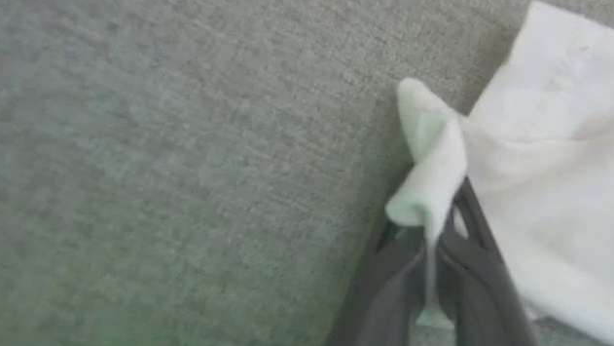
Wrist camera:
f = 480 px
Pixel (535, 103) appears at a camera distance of 0.12 meters.
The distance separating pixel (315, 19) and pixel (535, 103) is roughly 0.06 meters.
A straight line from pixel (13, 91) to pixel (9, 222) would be 0.02 meters long.
